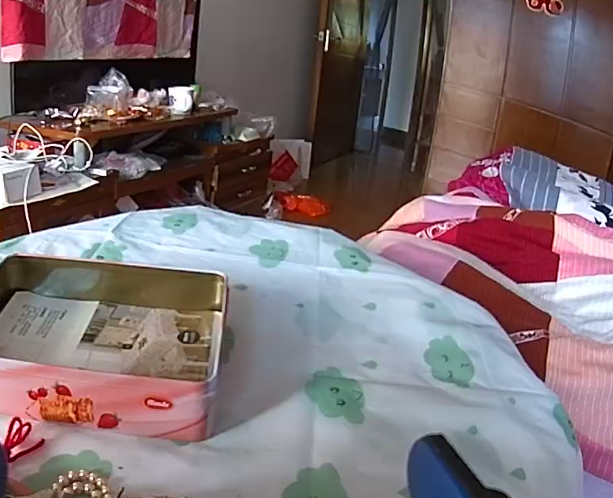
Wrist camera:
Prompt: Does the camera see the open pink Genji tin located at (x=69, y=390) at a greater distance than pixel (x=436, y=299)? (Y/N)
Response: N

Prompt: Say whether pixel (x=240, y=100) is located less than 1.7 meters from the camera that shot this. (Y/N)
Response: N

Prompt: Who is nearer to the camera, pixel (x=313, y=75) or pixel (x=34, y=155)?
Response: pixel (x=34, y=155)

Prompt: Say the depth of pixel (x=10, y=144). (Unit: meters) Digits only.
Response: 1.36

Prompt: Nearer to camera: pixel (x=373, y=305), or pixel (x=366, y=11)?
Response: pixel (x=373, y=305)

